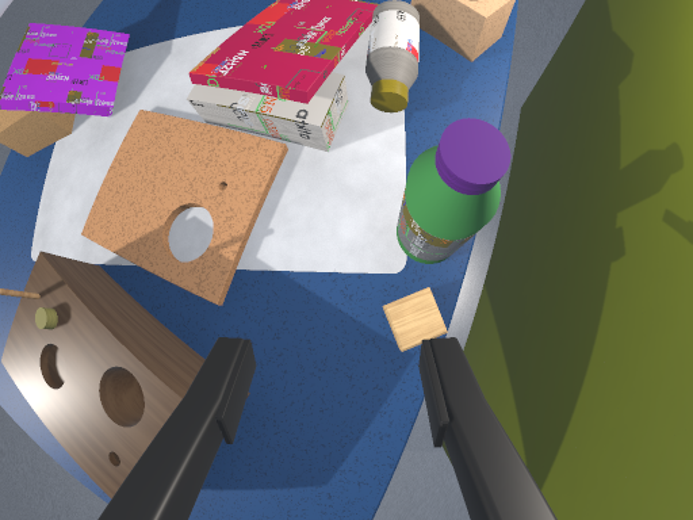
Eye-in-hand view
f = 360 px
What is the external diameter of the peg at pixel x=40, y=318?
approx. 0.6 inches
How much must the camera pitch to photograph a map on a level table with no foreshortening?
approx. 10°
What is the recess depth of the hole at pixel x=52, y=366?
approx. 0.3 inches
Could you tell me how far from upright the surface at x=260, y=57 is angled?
approx. 71°
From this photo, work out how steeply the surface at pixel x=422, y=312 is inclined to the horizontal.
approx. 0°
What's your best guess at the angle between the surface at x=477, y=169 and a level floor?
approx. 0°
